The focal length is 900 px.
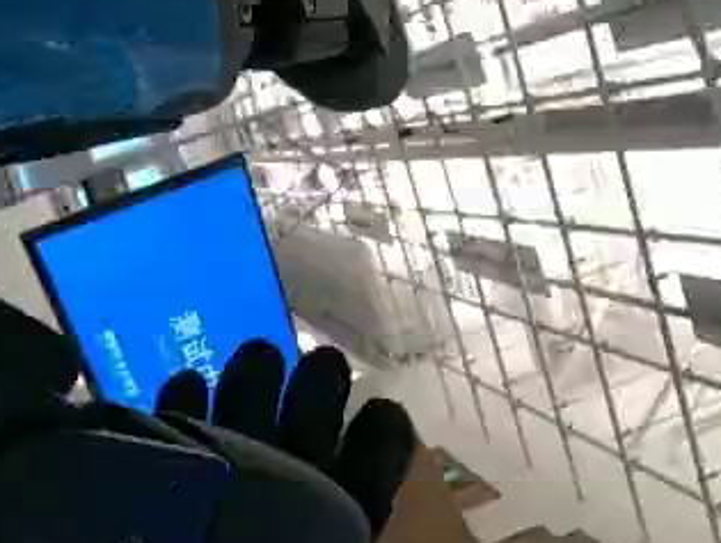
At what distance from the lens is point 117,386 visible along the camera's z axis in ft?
3.911

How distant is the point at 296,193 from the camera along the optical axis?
230.03 inches

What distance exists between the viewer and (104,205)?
1.180m

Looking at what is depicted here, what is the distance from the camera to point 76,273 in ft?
3.833

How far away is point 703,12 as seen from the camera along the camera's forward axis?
3.089 metres

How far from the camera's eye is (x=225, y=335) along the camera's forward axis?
1.245 meters
